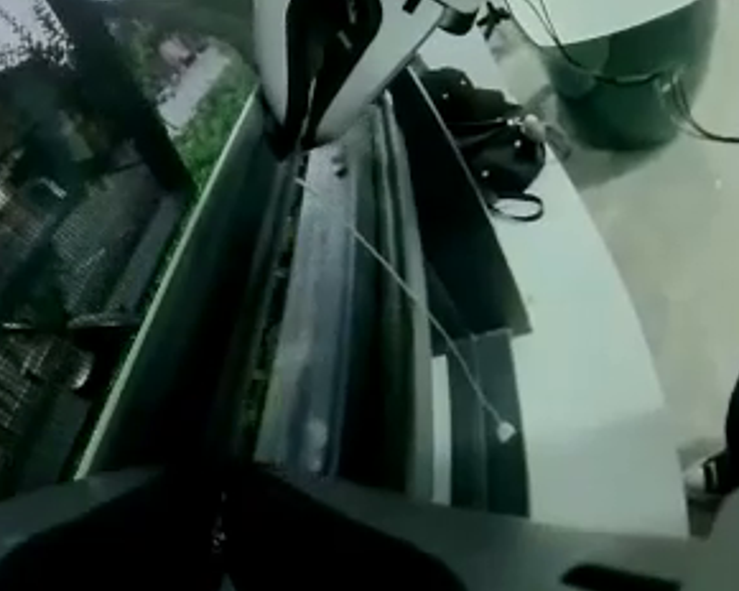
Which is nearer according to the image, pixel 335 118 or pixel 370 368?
pixel 335 118

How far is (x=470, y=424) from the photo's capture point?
863mm

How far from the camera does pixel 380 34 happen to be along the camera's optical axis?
179mm

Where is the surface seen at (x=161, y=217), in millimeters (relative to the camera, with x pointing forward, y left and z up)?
(500, 297, 116)

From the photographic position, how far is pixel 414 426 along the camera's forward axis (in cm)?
22.5

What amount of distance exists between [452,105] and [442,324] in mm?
598

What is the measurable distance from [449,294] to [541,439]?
1.175ft

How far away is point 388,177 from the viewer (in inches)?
14.40

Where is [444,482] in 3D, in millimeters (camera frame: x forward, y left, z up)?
(812, -173, -383)

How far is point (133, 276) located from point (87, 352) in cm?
12.8

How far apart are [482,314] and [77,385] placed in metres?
0.81

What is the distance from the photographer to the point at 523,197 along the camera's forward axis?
1.16 metres

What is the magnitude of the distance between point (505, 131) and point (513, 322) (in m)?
0.54

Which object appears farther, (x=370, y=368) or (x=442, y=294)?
(x=442, y=294)

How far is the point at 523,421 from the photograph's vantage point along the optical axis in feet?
2.80

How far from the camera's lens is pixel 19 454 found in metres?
0.26

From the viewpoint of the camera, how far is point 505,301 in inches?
34.60

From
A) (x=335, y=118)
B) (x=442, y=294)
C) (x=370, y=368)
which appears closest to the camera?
(x=335, y=118)

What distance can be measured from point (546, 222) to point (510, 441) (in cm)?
59.4

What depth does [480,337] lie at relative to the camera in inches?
37.90

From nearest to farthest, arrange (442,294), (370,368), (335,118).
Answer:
(335,118) < (370,368) < (442,294)

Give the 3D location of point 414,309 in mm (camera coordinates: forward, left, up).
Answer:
(273, -30, -9)
